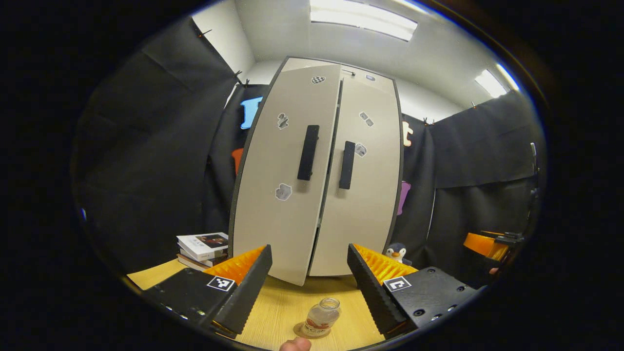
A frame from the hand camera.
the spot at (275, 64) or the cabinet doors at (284, 191) farther away = The spot at (275, 64).
closer one (the spot at (307, 233), the spot at (372, 191)) = The spot at (307, 233).
dist the spot at (225, 118) to the cabinet doors at (284, 191) = 38.1 in.
sensor-to-spot at (441, 213) distance = 31.3 in.
distance between the spot at (441, 213) and the spot at (275, 64) = 95.6 in.
viewer distance to the spot at (264, 231) = 13.0 in.
